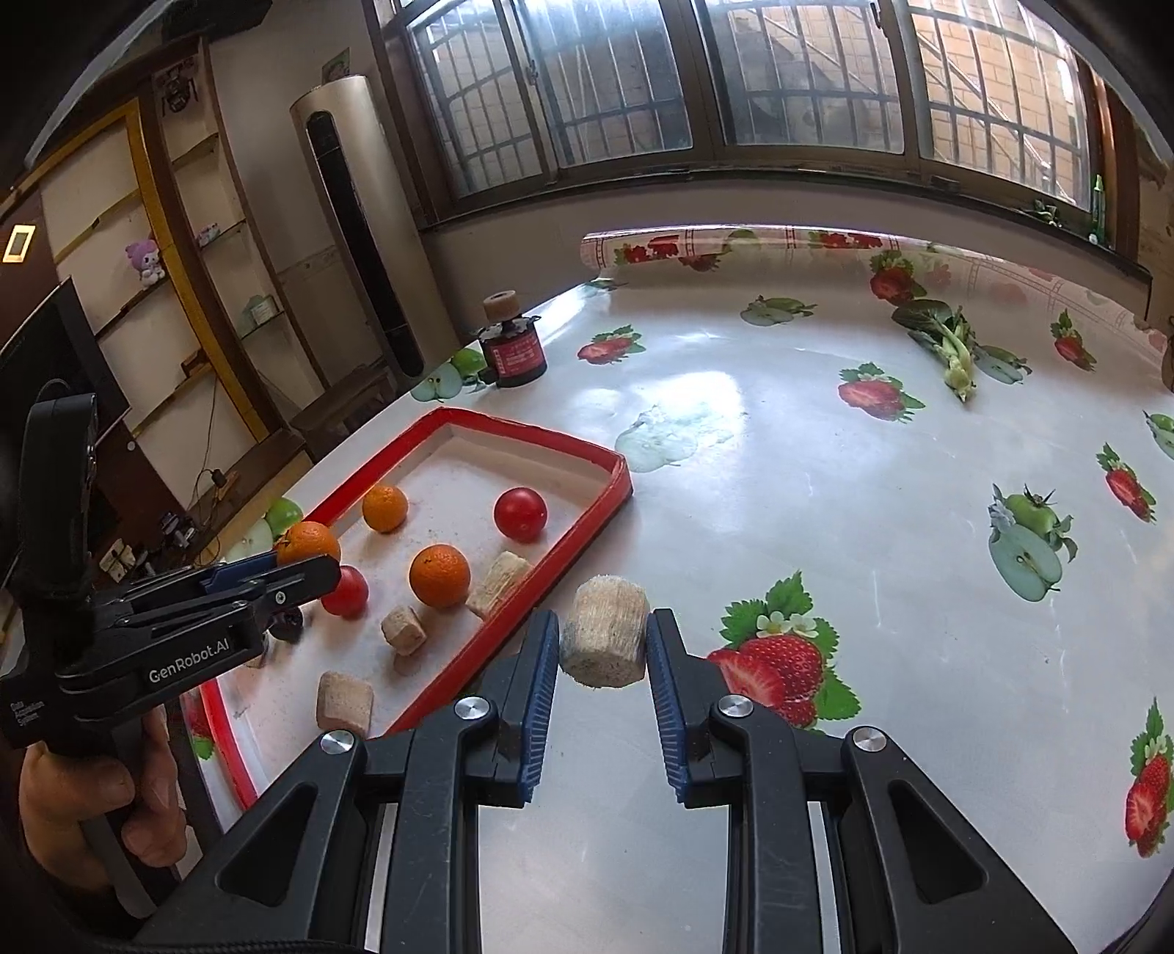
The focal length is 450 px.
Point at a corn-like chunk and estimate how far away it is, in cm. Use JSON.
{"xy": [604, 630], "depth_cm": 12.4}
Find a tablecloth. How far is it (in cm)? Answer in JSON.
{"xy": [843, 470], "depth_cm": 26.2}
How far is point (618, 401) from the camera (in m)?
0.38
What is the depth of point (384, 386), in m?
1.49
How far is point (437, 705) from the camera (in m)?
0.19
